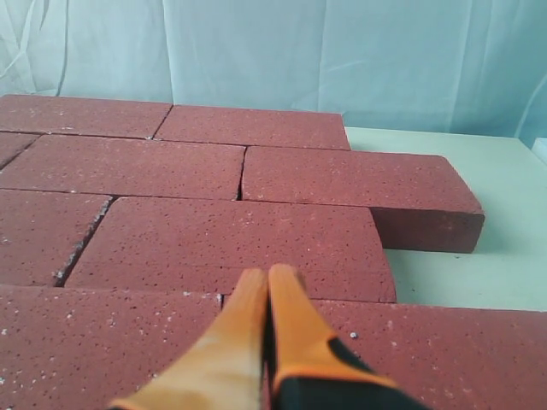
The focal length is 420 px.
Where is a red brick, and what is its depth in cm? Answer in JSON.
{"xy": [192, 245], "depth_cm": 34.1}
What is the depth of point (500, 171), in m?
0.592
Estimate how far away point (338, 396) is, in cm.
6.1
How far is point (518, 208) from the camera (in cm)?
51.1
